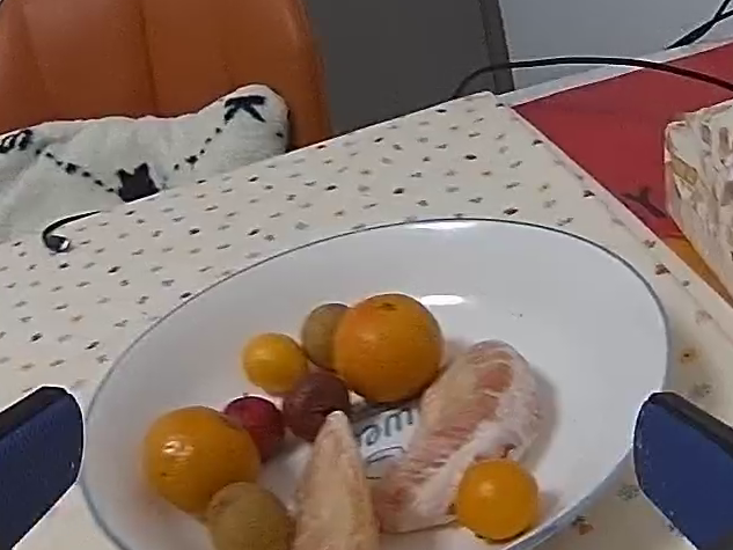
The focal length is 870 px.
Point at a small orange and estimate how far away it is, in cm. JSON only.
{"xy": [499, 498], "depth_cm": 23.0}
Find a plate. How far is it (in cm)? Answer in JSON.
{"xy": [557, 294], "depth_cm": 31.9}
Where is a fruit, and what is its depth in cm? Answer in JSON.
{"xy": [197, 451], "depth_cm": 26.4}
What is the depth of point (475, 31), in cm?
188.5
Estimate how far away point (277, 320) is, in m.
0.361
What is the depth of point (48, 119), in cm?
100.3
